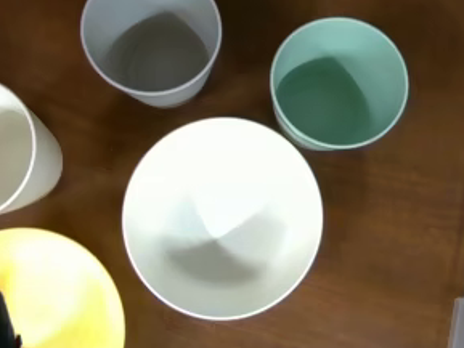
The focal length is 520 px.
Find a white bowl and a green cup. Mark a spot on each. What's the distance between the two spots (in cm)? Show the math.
White bowl: at (222, 201), depth ≈ 35.8 cm
Green cup: at (339, 76), depth ≈ 36.9 cm
Gap in the image plane ≈ 11.9 cm
Depth gap = 36.9 − 35.8 = 1.1 cm
Distance = √(gap in the image plane² + depth gap²) = √(11.9² + 1.1²) = 12.0 cm
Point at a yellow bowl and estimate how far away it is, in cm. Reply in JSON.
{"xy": [26, 262], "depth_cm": 33.5}
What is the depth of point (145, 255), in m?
0.317
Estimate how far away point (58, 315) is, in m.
0.336
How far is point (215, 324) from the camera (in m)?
0.347
